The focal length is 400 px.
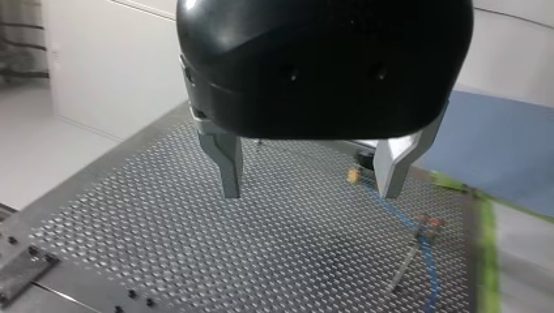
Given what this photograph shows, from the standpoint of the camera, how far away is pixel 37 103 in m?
2.15

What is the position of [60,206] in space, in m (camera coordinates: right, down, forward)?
(-0.382, 0.066, 0.689)

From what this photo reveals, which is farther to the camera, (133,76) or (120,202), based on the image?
(133,76)

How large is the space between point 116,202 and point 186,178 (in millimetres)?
148

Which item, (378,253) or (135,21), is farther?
(135,21)

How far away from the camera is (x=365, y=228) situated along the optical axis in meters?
0.82

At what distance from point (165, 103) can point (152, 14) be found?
0.38m

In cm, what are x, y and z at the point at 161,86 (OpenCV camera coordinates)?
(-53.4, -36.6, 176.7)

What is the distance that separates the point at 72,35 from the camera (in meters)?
1.77

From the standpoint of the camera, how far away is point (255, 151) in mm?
963

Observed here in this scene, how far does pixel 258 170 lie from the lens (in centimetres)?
90.5

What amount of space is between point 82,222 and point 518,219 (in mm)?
964

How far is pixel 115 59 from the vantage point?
1.77 meters

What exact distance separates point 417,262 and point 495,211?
13.70 inches

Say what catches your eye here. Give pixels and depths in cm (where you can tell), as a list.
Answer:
- thin post (404, 268): 71.2 cm
- blue cable (430, 270)

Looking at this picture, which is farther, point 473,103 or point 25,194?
point 25,194

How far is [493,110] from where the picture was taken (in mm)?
1022

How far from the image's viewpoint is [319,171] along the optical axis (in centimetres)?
95.5
